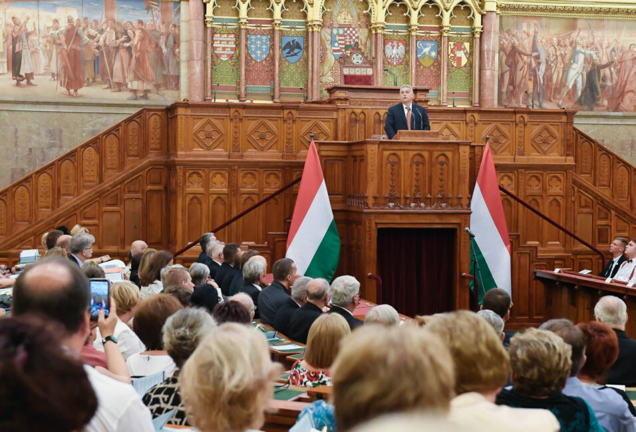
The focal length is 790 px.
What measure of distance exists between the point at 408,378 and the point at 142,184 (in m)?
11.8

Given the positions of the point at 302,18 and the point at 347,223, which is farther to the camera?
the point at 302,18

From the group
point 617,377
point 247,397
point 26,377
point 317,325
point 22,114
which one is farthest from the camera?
point 22,114

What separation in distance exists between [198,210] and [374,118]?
327 centimetres

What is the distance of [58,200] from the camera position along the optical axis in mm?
13031

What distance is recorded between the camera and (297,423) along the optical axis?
3.43m

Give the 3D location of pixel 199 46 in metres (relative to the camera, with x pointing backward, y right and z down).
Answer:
(-16.06, -2.40, -3.44)

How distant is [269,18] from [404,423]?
616 inches

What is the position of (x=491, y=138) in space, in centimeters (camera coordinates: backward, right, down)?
(-1320, 291, -130)

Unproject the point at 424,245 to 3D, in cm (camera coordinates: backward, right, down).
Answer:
(-1116, 150, 42)

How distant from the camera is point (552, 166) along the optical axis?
13.2 m

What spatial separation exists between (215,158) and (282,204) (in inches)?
51.3

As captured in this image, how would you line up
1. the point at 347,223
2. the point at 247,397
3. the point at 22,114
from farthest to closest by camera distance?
the point at 22,114 > the point at 347,223 > the point at 247,397

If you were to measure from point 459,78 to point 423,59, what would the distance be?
90 centimetres

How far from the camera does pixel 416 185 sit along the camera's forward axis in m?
11.0

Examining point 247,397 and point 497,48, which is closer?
point 247,397

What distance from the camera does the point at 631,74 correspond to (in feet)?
58.6

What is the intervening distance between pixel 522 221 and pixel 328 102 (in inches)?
150

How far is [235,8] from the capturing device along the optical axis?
16.3m

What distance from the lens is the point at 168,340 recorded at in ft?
12.1

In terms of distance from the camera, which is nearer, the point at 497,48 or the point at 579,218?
the point at 579,218

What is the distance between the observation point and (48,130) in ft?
51.5

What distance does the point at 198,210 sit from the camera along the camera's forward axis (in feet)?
41.1
